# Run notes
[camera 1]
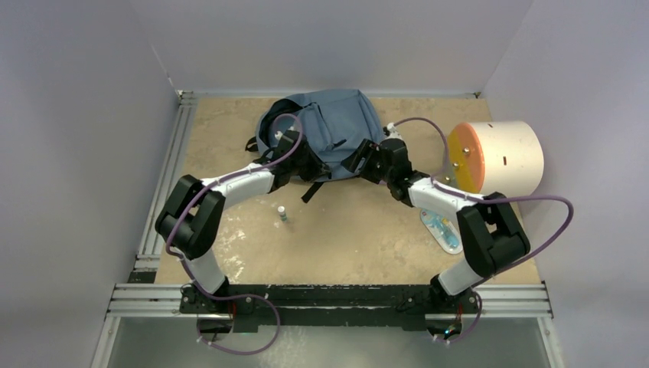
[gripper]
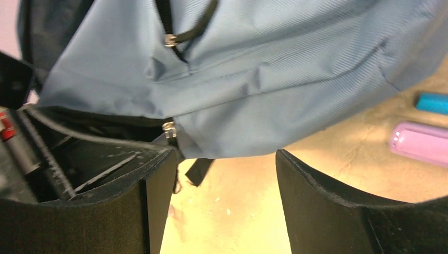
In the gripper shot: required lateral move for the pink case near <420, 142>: Right
